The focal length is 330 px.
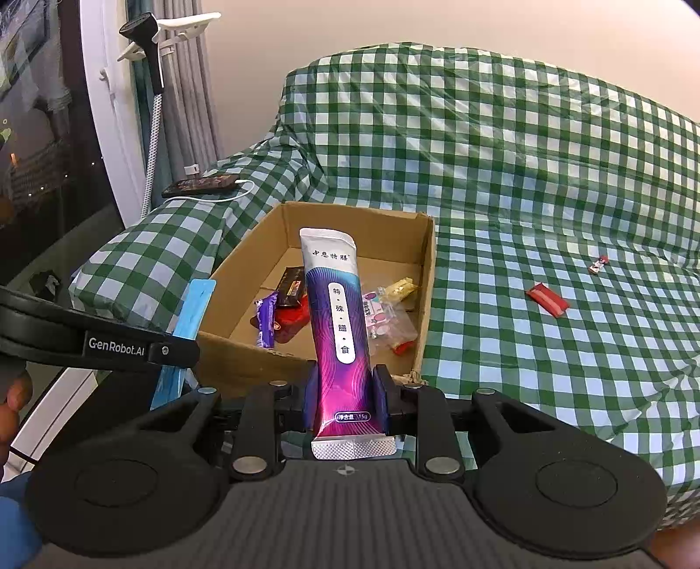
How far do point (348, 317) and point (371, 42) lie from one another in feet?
3.15

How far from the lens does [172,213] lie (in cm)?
51.0

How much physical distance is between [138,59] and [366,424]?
3.674 feet

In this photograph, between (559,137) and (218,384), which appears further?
(559,137)

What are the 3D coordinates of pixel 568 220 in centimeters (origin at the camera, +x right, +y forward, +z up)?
(57.3, 69.2, 18.9)

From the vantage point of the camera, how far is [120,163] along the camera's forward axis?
940 mm

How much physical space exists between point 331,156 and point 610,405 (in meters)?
0.82

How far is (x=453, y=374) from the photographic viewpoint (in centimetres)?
43.5

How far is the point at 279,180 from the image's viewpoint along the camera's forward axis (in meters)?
0.71

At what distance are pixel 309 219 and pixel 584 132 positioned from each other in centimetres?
70.8

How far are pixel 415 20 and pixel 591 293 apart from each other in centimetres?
83.8

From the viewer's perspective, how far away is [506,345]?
0.47 m

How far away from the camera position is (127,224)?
106.5 centimetres

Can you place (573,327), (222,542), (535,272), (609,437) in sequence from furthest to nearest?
(535,272) → (573,327) → (609,437) → (222,542)

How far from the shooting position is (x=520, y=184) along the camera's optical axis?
69.6 centimetres

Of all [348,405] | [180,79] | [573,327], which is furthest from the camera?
[180,79]

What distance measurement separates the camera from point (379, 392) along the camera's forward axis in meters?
0.11

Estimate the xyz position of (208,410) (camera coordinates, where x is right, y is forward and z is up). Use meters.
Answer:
(-0.038, 0.080, -0.032)

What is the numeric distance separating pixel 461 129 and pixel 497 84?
15.7 cm

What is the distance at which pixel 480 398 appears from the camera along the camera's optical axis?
8.6 cm

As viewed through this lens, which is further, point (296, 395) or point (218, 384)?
point (218, 384)

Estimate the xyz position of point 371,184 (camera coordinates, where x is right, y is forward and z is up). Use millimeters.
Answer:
(64, 814, 281)

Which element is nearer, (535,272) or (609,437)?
(609,437)
